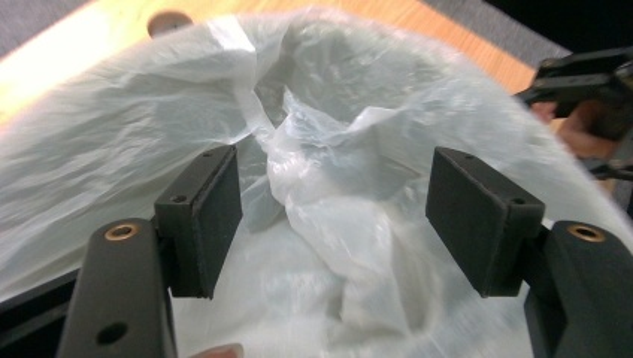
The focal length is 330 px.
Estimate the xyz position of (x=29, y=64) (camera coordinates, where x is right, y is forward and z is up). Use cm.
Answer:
(-28.2, 31.6, 11.2)

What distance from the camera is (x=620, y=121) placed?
236 millimetres

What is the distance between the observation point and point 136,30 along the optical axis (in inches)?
13.77

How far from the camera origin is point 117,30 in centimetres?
34.6

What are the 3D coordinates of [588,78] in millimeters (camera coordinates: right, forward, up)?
(201, 237, 74)

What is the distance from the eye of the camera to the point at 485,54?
0.418 metres

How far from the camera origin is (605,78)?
0.230 m

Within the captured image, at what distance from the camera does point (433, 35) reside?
0.416 m

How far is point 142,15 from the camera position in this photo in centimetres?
35.9

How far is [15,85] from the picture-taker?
306mm

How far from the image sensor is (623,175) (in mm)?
216
